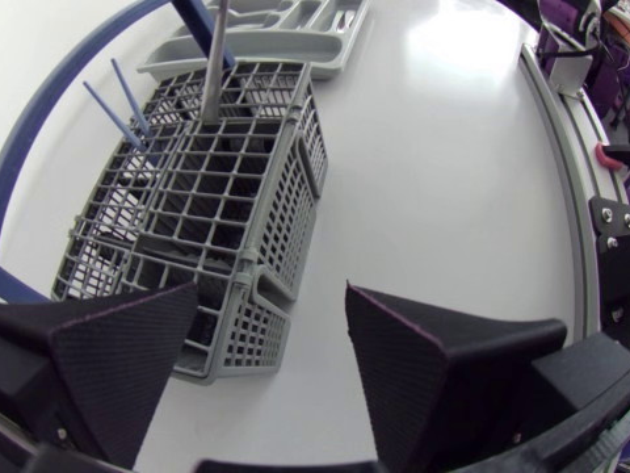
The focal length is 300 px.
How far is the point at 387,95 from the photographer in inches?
12.88

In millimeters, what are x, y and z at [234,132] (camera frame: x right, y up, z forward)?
(-51, 66, 175)

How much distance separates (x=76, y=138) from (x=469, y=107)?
2.258ft

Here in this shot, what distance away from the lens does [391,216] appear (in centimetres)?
26.3

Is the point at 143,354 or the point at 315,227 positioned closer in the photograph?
the point at 143,354

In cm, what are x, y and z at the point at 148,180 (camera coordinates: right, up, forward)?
(-10.8, 3.5, 17.1)

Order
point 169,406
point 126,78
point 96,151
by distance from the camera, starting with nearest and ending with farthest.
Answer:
point 169,406, point 96,151, point 126,78

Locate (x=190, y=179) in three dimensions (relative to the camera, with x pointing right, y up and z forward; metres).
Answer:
(-0.075, 0.034, 0.167)

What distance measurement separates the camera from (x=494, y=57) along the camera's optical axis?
13.23 inches

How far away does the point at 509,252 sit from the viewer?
0.23m

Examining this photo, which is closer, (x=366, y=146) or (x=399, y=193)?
(x=399, y=193)

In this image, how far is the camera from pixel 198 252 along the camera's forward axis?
14.9cm

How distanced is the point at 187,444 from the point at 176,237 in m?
0.20

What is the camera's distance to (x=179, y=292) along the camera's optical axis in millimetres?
91

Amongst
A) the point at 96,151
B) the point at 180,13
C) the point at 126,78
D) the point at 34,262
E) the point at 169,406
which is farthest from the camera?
the point at 126,78

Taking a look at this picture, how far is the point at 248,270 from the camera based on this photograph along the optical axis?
137 millimetres

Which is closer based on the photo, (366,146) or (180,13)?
(180,13)

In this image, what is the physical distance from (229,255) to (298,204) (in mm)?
84

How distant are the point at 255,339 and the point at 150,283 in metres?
0.07

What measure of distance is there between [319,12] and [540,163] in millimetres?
389

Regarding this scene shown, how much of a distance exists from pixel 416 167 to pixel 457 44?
273 millimetres

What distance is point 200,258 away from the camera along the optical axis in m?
0.15

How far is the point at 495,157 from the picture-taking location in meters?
0.27
